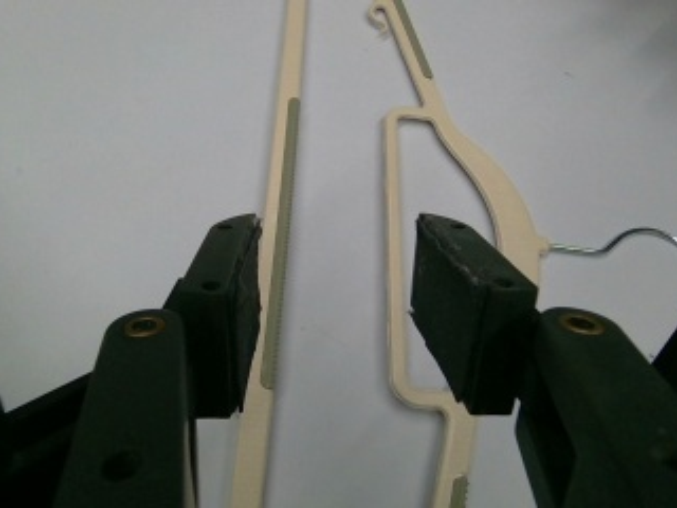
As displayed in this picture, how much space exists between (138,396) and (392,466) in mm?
141

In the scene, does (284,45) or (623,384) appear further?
(284,45)

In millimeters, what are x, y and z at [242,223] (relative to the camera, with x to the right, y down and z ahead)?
(-22, -7, 105)

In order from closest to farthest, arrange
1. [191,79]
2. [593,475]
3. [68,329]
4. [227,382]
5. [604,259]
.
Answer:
1. [593,475]
2. [227,382]
3. [68,329]
4. [604,259]
5. [191,79]

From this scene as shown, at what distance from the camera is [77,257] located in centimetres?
20.0

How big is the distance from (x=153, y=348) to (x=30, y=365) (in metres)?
0.151

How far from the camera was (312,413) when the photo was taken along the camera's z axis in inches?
7.13

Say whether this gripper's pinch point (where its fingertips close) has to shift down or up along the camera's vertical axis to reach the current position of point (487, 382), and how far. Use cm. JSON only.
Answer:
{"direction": "down", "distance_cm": 2.1}

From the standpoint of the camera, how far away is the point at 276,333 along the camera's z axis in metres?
0.193

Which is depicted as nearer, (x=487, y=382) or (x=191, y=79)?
(x=487, y=382)

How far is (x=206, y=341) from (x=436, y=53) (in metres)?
0.257

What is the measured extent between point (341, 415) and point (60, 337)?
0.397 feet

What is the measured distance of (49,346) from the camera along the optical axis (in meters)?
0.182

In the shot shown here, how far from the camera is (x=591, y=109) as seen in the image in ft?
0.895

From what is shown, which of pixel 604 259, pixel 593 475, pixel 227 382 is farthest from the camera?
pixel 604 259

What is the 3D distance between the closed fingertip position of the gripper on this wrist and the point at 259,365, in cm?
9.4

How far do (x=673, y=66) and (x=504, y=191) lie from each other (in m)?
0.159

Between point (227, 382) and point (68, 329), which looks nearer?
point (227, 382)

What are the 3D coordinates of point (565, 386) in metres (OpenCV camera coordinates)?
(0.032, 0.019, 0.066)

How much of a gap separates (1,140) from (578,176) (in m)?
0.301

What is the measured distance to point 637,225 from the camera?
23.9cm

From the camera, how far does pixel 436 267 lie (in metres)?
0.096

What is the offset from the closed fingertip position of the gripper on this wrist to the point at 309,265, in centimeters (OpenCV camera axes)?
(-1.6, 0.3, 9.8)

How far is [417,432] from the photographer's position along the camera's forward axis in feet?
0.598

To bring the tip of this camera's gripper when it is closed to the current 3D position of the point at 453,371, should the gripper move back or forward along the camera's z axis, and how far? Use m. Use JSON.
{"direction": "back", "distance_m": 0.023}

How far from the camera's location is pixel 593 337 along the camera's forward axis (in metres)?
0.073

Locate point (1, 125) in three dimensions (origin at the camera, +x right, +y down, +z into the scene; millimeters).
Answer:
(-176, -67, 227)
